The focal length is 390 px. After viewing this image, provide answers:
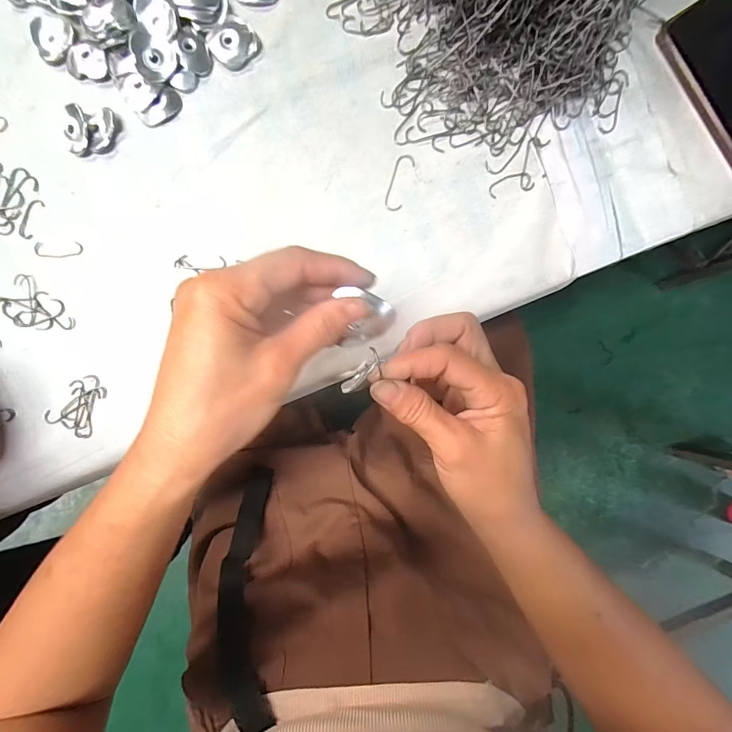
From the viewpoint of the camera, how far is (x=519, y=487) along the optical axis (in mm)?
202

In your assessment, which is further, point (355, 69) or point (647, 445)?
point (647, 445)

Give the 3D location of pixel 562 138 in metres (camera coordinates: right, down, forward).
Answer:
(0.164, -0.191, 0.351)

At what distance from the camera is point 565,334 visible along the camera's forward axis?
3.822 ft

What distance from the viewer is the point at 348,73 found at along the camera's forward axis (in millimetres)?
336

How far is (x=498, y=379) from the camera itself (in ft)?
0.680

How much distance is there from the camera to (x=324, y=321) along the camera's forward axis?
18.3 centimetres

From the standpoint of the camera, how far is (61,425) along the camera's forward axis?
1.020 feet

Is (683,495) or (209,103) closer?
(209,103)

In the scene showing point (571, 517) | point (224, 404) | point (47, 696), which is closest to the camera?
point (224, 404)

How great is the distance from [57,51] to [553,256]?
0.444m

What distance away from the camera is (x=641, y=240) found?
1.171 ft

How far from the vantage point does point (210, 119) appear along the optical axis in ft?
1.075

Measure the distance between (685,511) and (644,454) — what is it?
0.205 meters

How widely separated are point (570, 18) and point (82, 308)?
1.443 feet

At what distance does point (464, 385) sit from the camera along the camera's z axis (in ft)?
0.679

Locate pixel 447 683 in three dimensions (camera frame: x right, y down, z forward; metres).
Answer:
(0.059, 0.234, 0.284)

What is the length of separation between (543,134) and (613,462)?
1.117 meters

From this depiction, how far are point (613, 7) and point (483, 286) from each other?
205 mm

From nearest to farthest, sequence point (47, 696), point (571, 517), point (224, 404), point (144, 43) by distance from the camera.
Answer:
point (224, 404) < point (47, 696) < point (144, 43) < point (571, 517)

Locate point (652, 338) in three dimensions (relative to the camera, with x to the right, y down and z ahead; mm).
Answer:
(807, -75, 1172)

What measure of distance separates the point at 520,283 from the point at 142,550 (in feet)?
1.080

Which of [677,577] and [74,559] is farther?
[677,577]
